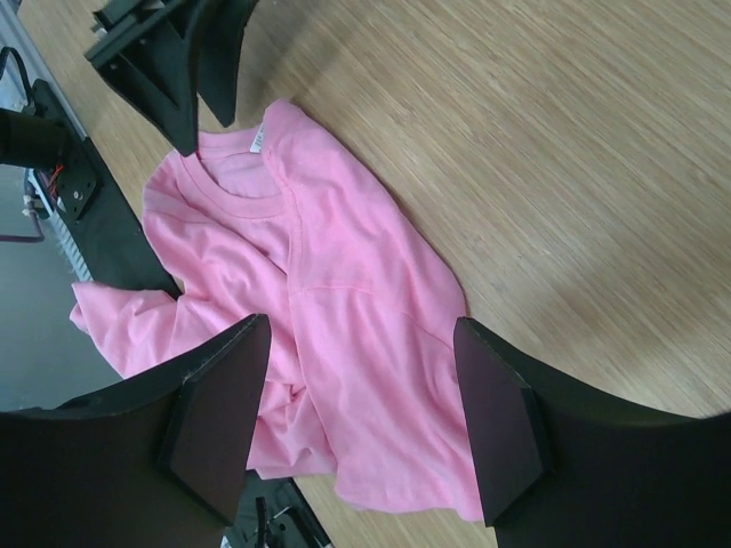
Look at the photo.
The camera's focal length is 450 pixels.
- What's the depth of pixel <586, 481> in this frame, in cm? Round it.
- 6 centimeters
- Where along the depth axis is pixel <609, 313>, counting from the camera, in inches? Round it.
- 10 inches
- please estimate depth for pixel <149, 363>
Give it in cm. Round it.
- 41 centimeters
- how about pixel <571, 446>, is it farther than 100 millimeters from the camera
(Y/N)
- N
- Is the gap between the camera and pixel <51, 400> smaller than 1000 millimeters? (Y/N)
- Y
